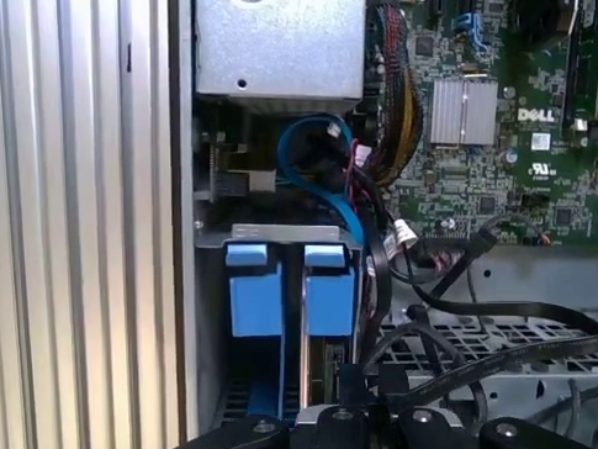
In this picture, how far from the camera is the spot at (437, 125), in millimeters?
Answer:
about 321 millimeters
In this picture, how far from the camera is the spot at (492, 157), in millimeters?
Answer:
about 333 millimeters
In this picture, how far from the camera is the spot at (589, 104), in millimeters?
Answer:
about 302 millimeters
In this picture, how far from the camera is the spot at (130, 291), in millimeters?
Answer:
about 365 millimeters
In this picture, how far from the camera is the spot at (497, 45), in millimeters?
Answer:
about 320 millimeters
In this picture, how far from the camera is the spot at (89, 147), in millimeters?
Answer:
about 350 millimeters
